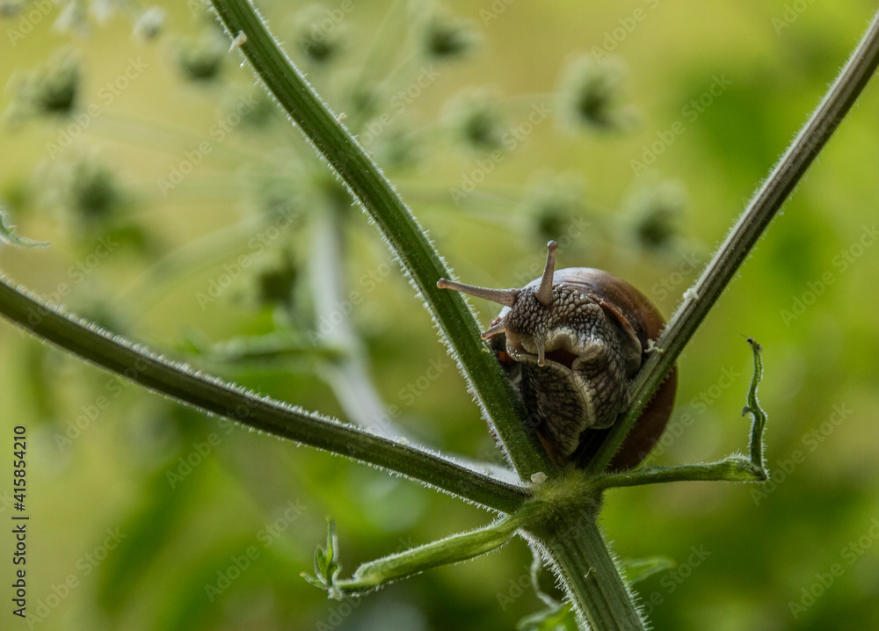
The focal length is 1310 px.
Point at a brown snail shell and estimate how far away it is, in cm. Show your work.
Position in the image: (577, 359)
Opposite edges: (533, 280), (639, 461)
Span in the image = √((639 - 533)² + (461 - 280)²) = 210 px
True span ≈ 3.4 cm
Distance from the camera = focal length · true span / span in the image = 1310 · 3.4 / 210 = 21.2 cm
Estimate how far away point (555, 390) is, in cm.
21.1
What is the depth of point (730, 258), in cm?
20.0
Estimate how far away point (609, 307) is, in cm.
21.4
